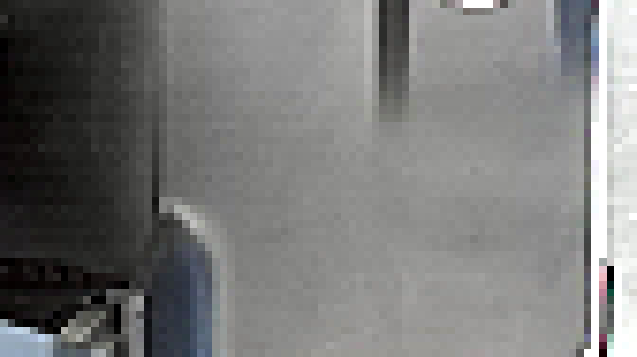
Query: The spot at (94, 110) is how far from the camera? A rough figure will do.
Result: About 43 centimeters.
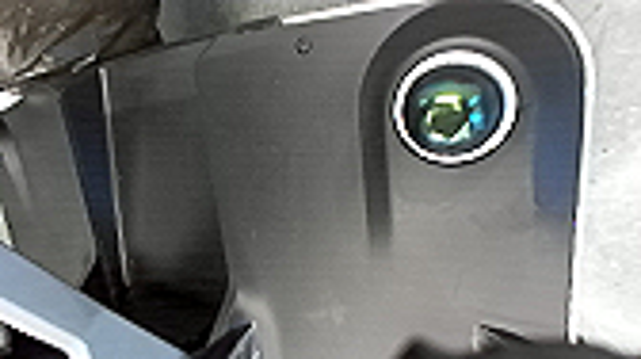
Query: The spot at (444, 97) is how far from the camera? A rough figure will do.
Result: About 15 centimeters.
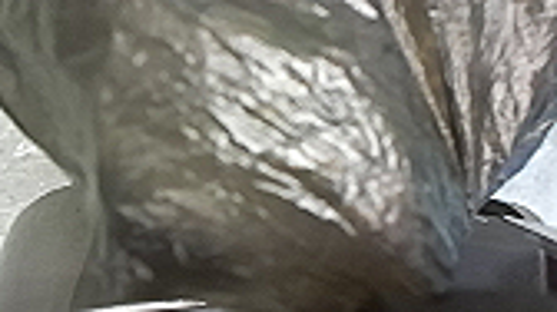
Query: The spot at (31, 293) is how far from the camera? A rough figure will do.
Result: About 20 centimeters.
